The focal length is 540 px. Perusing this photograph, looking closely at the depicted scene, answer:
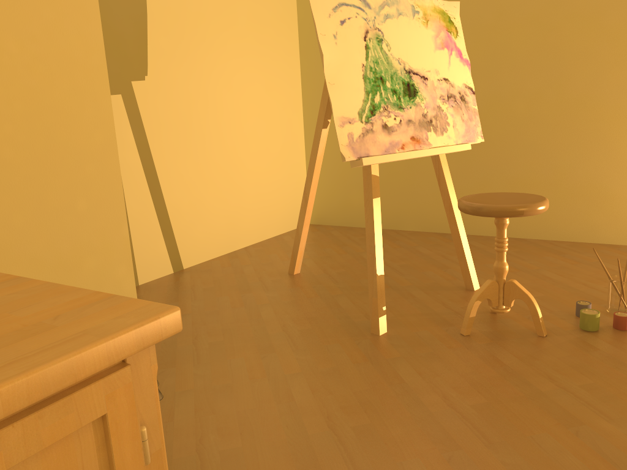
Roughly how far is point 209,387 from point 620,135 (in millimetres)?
2921

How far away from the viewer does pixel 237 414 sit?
5.67 ft

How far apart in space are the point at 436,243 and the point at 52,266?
2957 millimetres

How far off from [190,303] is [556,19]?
2820mm

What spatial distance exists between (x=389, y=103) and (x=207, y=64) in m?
1.68

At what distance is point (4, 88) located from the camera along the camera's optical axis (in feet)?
3.62

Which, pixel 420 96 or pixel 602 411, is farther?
pixel 420 96

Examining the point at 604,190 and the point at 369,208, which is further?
the point at 604,190

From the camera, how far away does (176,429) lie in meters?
1.66

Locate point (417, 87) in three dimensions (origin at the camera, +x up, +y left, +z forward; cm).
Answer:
(67, -47, 247)

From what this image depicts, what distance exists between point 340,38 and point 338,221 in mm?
2491

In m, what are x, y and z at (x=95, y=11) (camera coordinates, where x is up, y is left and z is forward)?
(0.52, 0.51, 1.27)

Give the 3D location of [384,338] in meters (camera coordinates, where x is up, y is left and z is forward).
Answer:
(-0.43, -0.29, 2.25)

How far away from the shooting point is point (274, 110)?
4.19 meters

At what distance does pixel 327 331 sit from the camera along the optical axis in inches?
92.4

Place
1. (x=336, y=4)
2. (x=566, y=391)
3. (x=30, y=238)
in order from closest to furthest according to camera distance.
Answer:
(x=30, y=238) < (x=566, y=391) < (x=336, y=4)

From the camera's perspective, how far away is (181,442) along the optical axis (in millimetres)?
1595

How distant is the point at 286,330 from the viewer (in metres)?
2.39

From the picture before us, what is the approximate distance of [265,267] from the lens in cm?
342

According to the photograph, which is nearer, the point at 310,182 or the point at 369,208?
the point at 369,208

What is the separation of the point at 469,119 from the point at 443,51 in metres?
0.36

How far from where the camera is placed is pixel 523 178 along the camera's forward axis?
3.71 meters

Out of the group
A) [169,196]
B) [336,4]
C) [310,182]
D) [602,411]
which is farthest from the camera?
[169,196]
